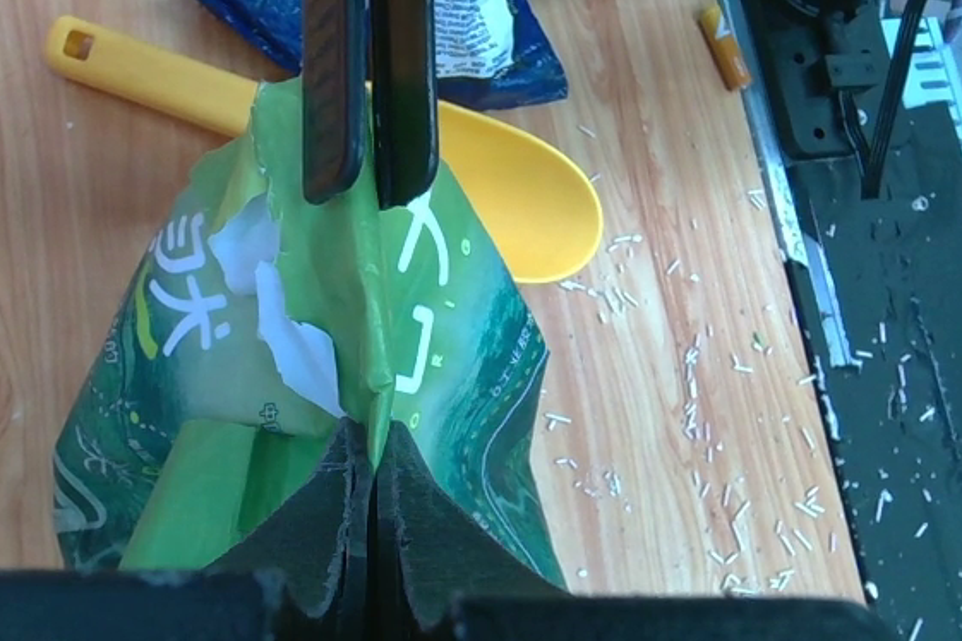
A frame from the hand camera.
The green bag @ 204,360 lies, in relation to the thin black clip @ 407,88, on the left side of it in the image.
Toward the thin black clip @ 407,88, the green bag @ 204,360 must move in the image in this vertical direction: up.
